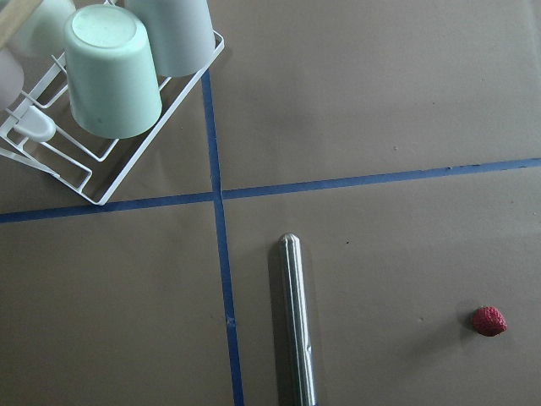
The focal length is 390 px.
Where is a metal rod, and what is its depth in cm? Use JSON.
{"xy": [290, 243], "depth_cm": 41.0}
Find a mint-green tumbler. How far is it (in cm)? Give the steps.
Pixel: (115, 101)
Edges: (68, 76), (153, 66)
Size in the image = √((153 - 68)² + (76 - 66)²) = 86 px
True size ≈ 6.3 cm
Distance from the camera = focal length · true size / size in the image = 390 · 6.3 / 86 = 28.6 cm
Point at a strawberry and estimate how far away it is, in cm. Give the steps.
Pixel: (489, 321)
Edges: (474, 328), (501, 314)
Size in the image = √((501 - 474)² + (328 - 314)²) = 30 px
True size ≈ 3.1 cm
Distance from the camera = focal length · true size / size in the image = 390 · 3.1 / 30 = 40.3 cm
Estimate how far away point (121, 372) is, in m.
0.400
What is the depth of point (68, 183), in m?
0.413
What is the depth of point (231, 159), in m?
0.432
